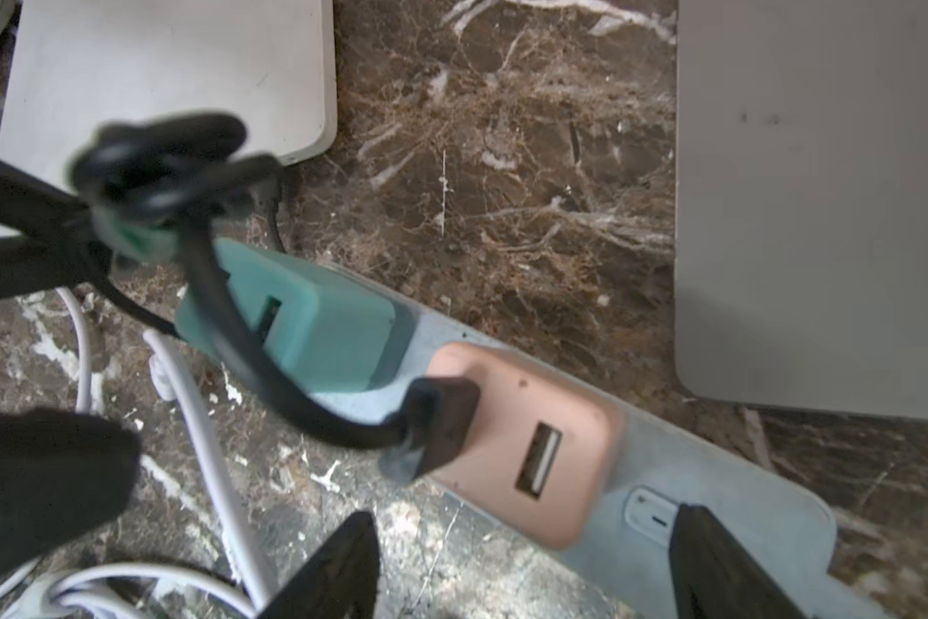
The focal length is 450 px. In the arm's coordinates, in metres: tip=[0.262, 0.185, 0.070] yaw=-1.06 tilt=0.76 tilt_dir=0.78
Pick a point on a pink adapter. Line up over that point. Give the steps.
Pink adapter: pixel (534, 433)
Where the gripper would land: (529, 532)
Error right in the image ≈ 0.005 m
Error up in the image ≈ 0.019 m
Image right, in the arm's axes = (cos(yaw), sin(yaw)) = (cos(-1.06), sin(-1.06)) = (0.489, -0.872)
Image up, in the arm's axes = (-sin(yaw), cos(yaw)) = (0.872, 0.489)
Move = error right × image right + error up × image up = 0.005 × (0.489, -0.872) + 0.019 × (0.872, 0.489) = (0.019, 0.005) m
Goal = tip + move = (0.262, 0.185) + (0.019, 0.005) = (0.281, 0.190) m
Distance to move = √(0.019² + 0.005²) = 0.01965 m
Lined up before moving (within 0.02 m)? 0.01965 < 0.02, so yes
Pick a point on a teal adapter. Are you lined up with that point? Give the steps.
Teal adapter: pixel (309, 328)
Where the gripper would land: (529, 532)
Error right in the image ≈ -0.049 m
Error up in the image ≈ 0.039 m
Image right, in the arm's axes = (cos(yaw), sin(yaw)) = (cos(-1.06), sin(-1.06)) = (0.489, -0.872)
Image up, in the arm's axes = (-sin(yaw), cos(yaw)) = (0.872, 0.489)
Move = error right × image right + error up × image up = -0.049 × (0.489, -0.872) + 0.039 × (0.872, 0.489) = (0.010, 0.062) m
Goal = tip + move = (0.262, 0.185) + (0.010, 0.062) = (0.272, 0.247) m
Distance to move = √(0.010² + 0.062²) = 0.063 m
Lined up (within 0.02 m)? 0.063 ≥ 0.02, so no
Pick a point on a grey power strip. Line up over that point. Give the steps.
Grey power strip: pixel (687, 475)
Where the gripper would land: (529, 532)
Error right in the image ≈ 0.035 m
Error up in the image ≈ 0.008 m
Image right, in the arm's axes = (cos(yaw), sin(yaw)) = (cos(-1.06), sin(-1.06)) = (0.489, -0.872)
Image up, in the arm's axes = (-sin(yaw), cos(yaw)) = (0.872, 0.489)
Move = error right × image right + error up × image up = 0.035 × (0.489, -0.872) + 0.008 × (0.872, 0.489) = (0.024, -0.027) m
Goal = tip + move = (0.262, 0.185) + (0.024, -0.027) = (0.286, 0.158) m
Distance to move = √(0.024² + (-0.027)²) = 0.036 m
Lined up before moving (within 0.02 m)? 0.036 ≥ 0.02, so no
